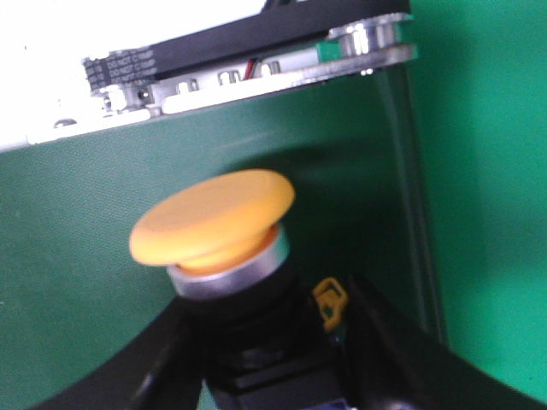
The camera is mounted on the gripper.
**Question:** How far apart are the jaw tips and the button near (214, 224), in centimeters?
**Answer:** It measures 4.0 centimeters.

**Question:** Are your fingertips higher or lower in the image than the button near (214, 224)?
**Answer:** The fingertips are lower in the image.

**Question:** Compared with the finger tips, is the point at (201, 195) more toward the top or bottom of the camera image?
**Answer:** The point at (201, 195) is nearer the top of the camera image than the finger tips.

